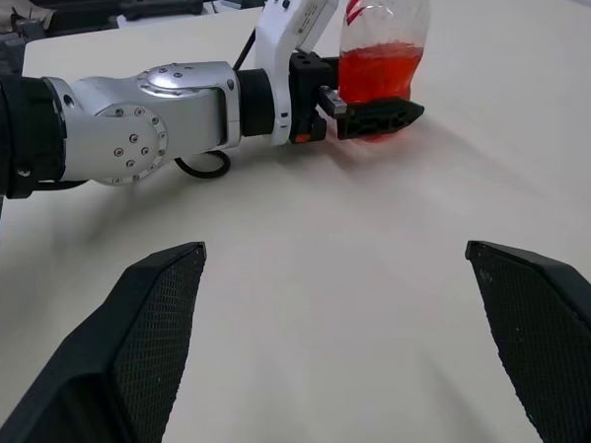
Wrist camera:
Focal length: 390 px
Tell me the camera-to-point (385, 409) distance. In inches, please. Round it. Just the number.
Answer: 7
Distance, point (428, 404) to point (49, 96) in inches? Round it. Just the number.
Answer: 10
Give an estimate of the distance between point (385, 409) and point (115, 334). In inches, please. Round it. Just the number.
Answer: 6
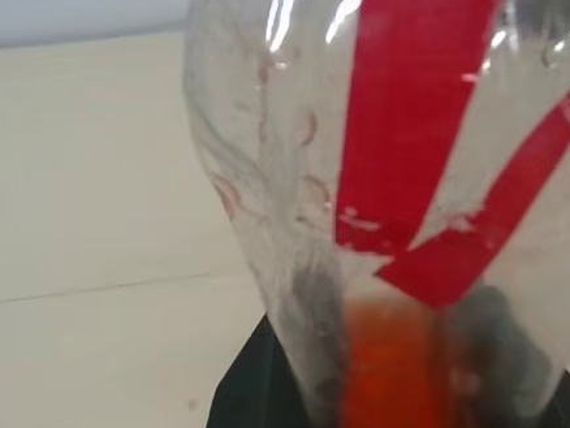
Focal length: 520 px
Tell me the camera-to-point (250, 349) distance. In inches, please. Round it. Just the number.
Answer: 3
